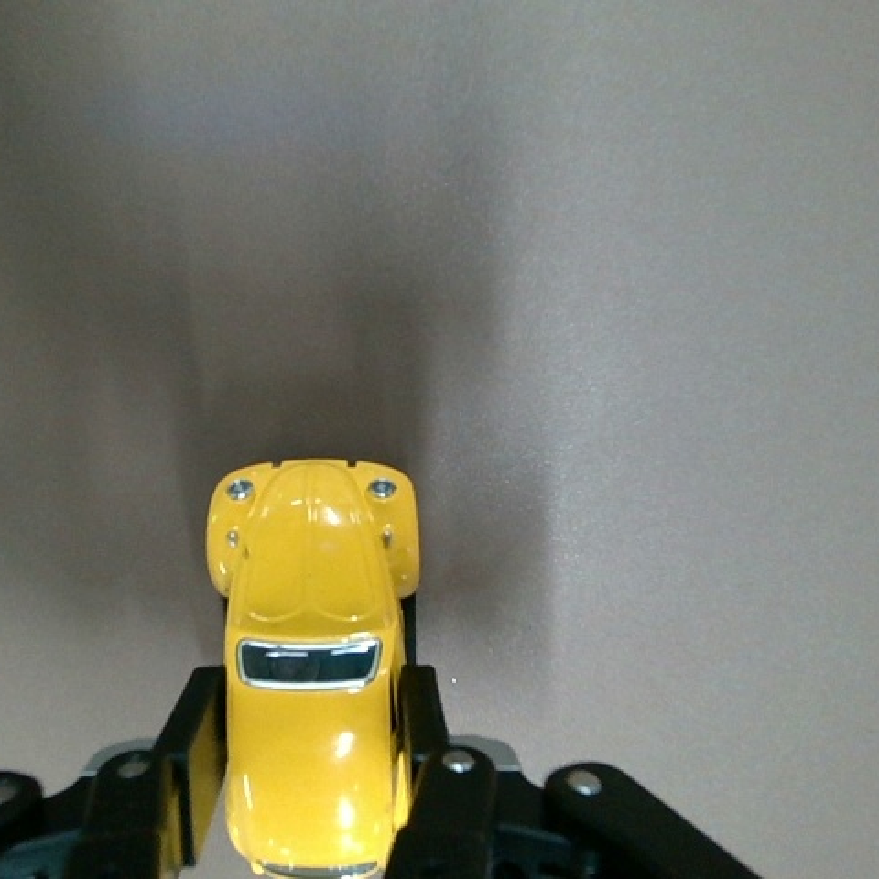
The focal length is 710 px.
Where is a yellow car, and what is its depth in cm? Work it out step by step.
Location: (306, 680)
Edge pixels: (227, 669), (398, 669)
Size in the image = 398 - 227 = 171 px
True size ≈ 3.2 cm
Depth = focal length * true size / size in the image = 710 * 3.2 / 171 = 13.3 cm
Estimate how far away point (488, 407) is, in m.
0.162
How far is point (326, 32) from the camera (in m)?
0.151
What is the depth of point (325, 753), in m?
0.133
